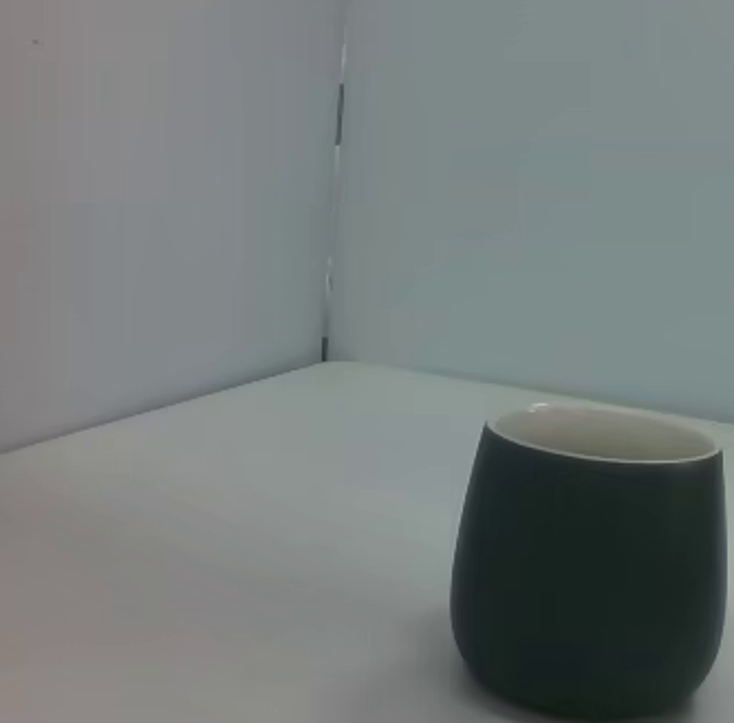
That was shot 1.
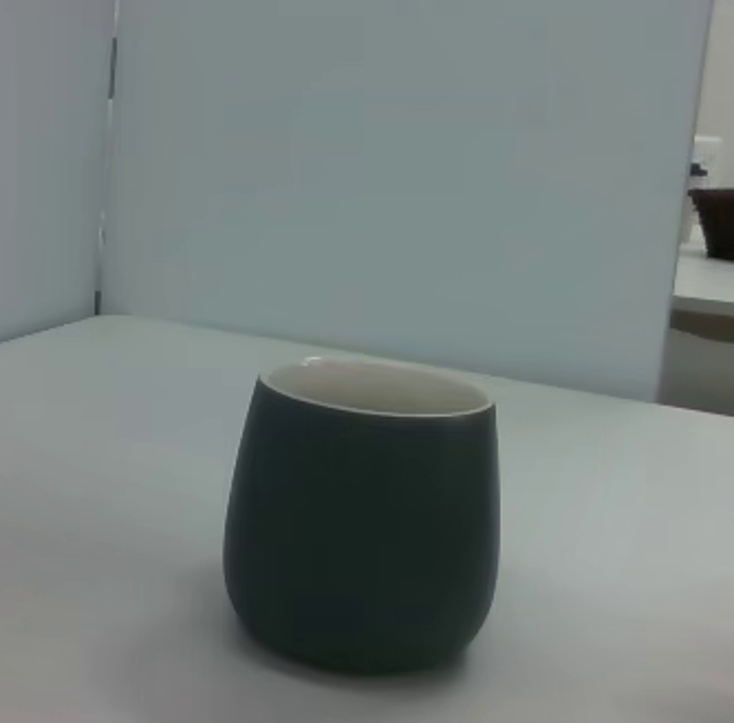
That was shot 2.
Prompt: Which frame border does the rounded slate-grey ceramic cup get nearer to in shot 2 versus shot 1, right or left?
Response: left

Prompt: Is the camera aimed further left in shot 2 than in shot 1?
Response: no

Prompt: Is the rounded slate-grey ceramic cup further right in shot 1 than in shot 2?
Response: yes

